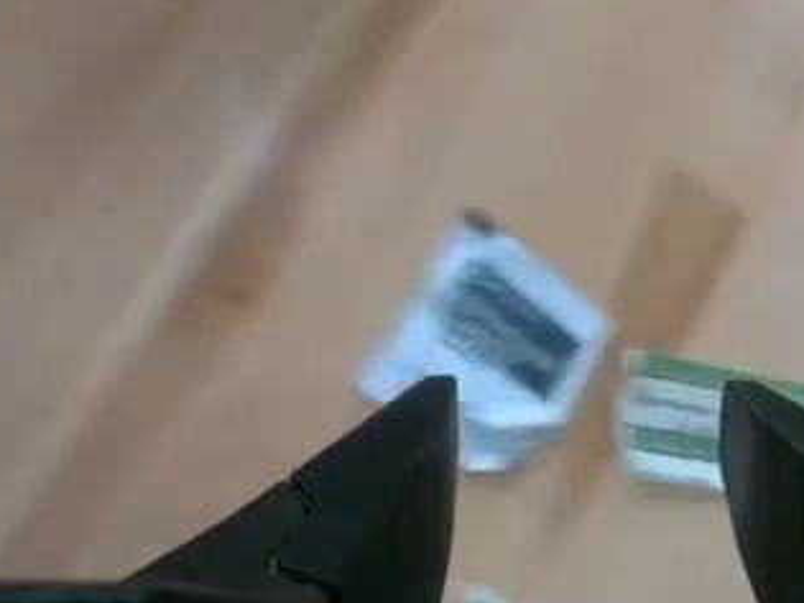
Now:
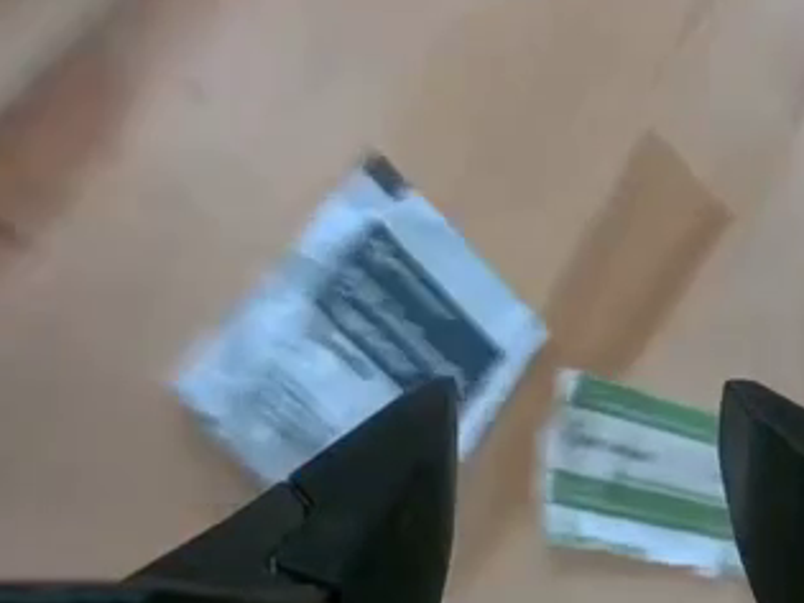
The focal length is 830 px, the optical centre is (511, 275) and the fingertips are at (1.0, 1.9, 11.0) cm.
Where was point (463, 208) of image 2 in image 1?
[542, 238]
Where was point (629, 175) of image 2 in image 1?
[658, 198]
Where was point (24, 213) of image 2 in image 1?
[252, 279]
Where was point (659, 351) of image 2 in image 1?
[705, 329]
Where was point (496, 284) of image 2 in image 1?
[570, 293]
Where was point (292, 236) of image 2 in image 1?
[423, 273]
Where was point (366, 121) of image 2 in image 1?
[463, 186]
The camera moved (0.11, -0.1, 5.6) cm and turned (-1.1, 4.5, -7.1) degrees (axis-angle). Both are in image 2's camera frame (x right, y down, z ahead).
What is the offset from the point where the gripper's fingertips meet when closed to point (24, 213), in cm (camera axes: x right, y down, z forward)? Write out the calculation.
Same point in image 1: (252, 279)
Lens distortion: small
Corrected for the turn = (252, 279) rotated by (1.1, -4.5, 7.1) degrees = (181, 226)
Shift in x = 181 - 24 = 157 px
Pixels from centre = 181 - 511 = -330 px
Depth = (focal length · move right - pixels from centre · move ahead) / shift = (830 · 0.11 - (-330) · 5.6) / 157 = (91.3 - (-1848)) / 157 = 1939.3 / 157 = 12.4 cm
Right of the camera = (x - centre x) · depth / focal length = (24 - 511) · 12.4 / 830 = -7.3 cm
Down from the camera = (y - centre y) · depth / focal length = (213 - 275) · 12.4 / 830 = -0.9 cm
From the fingertips = (right, down, depth) - fingertips = (-7.3, -0.9, 12.4) - (1.0, 1.9, 11.0) = (-8.3, -2.8, 1.4) cm
If I closed now, would that point be between the fingertips? no
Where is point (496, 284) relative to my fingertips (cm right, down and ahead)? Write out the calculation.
Same point in image 1: (570, 293)
Lens distortion: small
Corrected for the turn = (570, 293) rotated by (1.1, -4.5, 7.1) degrees = (503, 280)
Shift in x = 503 - 496 = 7 px, too small to triangulate
Depth by eye ≈ 16.2 cm
Right of the camera = (x - centre x) · depth / focal length = (496 - 511) · 16.2 / 830 = -0.3 cm
Down from the camera = (y - centre y) · depth / focal length = (284 - 275) · 16.2 / 830 = 0.2 cm
From the fingertips = (right, down, depth) - fingertips = (-0.3, 0.2, 16.2) - (1.0, 1.9, 11.0) = (-1.3, -1.7, 5.2) cm
If I closed now, would that point be between the fingertips? no
